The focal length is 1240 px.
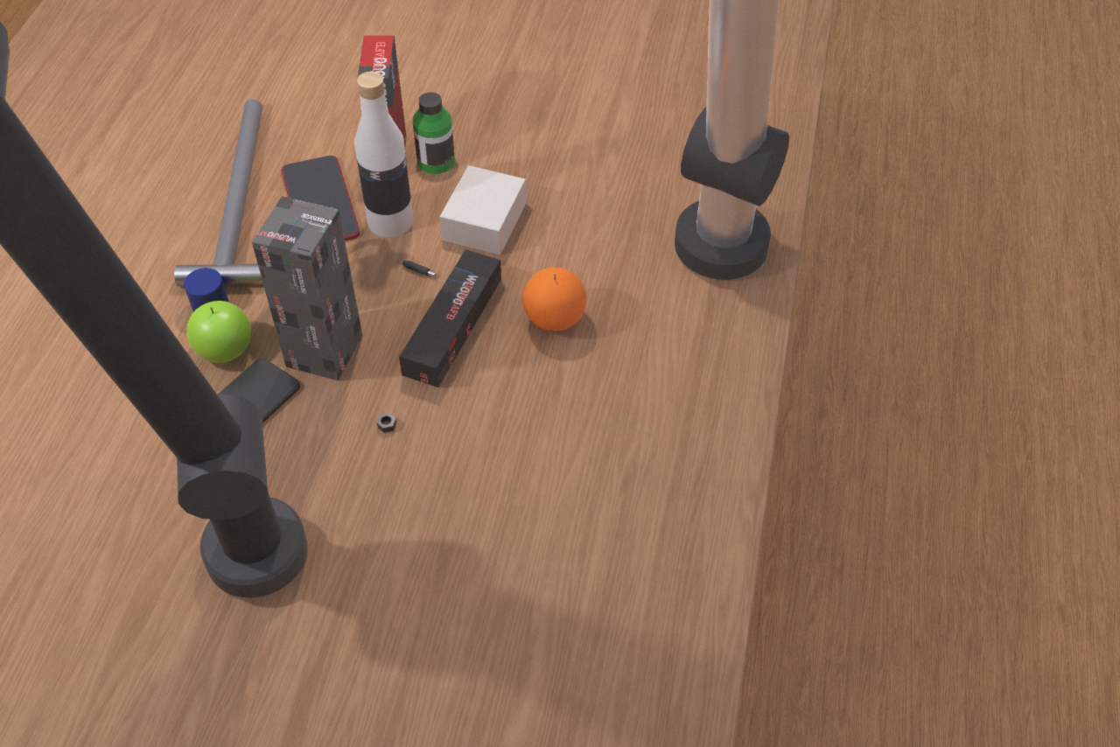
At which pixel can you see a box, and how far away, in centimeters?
(309, 286), 133.4 centimeters

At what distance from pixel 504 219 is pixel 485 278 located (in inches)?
3.83

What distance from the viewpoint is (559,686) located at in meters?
1.23

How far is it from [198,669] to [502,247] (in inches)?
25.36

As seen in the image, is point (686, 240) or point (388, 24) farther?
point (388, 24)

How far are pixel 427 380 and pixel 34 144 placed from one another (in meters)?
0.65

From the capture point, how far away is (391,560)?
4.318 ft

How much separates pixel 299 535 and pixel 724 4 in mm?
691

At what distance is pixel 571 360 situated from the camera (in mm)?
1483

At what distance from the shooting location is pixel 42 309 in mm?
1528

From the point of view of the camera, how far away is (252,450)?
1152 millimetres

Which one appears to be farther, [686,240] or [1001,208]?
[1001,208]

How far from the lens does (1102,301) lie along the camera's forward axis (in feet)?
8.07

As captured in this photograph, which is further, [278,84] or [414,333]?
[278,84]

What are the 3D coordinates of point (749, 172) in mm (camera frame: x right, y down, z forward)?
(218, -231, 1426)

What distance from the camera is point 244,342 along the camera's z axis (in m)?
1.45

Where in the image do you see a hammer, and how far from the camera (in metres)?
(234, 208), 1.602 metres

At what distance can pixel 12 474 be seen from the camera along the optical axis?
138.0cm

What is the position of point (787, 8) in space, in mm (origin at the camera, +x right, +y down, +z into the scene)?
(350, -562, 1909)
